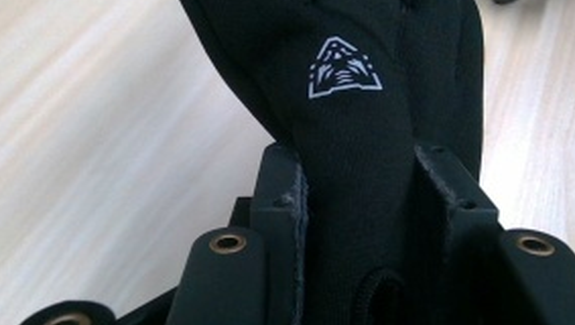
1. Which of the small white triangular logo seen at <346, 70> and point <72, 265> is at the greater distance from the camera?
Point <72, 265>.
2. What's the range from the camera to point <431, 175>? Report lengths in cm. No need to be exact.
It's 9 cm away.
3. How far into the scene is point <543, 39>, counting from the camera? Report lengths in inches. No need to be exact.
12 in from the camera.
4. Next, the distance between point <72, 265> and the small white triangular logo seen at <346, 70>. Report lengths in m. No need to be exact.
0.18 m or so.
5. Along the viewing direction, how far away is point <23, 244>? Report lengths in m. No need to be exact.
Close to 0.22 m.
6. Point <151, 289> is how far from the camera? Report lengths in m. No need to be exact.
About 0.21 m.
